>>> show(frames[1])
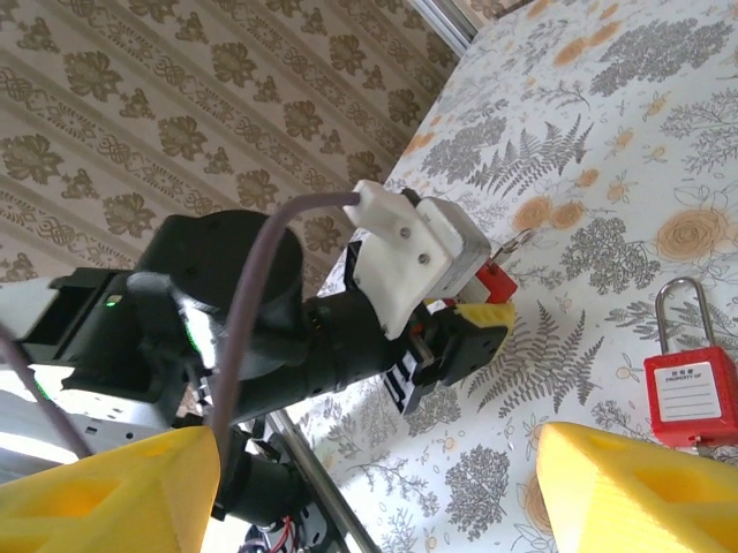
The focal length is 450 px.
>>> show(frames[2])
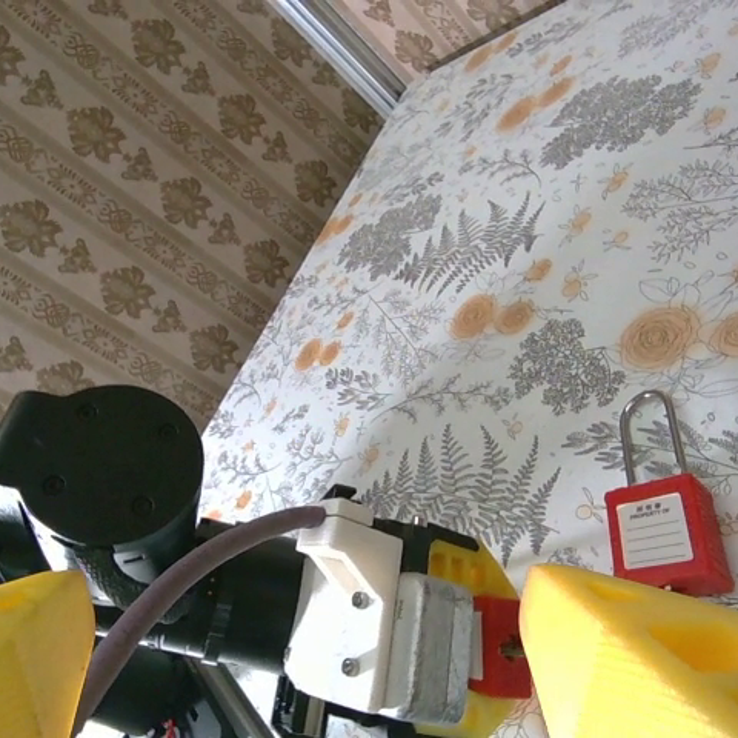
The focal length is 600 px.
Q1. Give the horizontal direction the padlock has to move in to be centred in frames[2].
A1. Left

